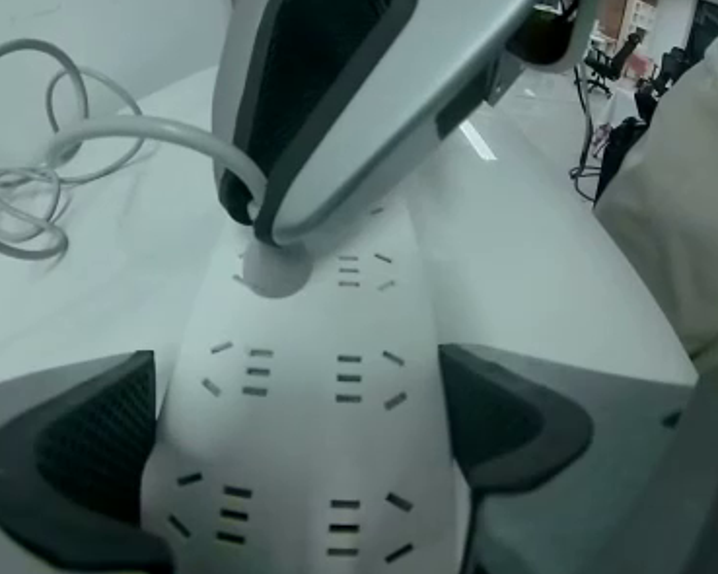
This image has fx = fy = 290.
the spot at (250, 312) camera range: 102 mm.
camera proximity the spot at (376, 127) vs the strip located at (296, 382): The spot at (376, 127).
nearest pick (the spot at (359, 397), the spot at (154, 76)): The spot at (359, 397).
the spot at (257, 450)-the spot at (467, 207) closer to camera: The spot at (257, 450).
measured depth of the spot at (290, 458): 87 mm.
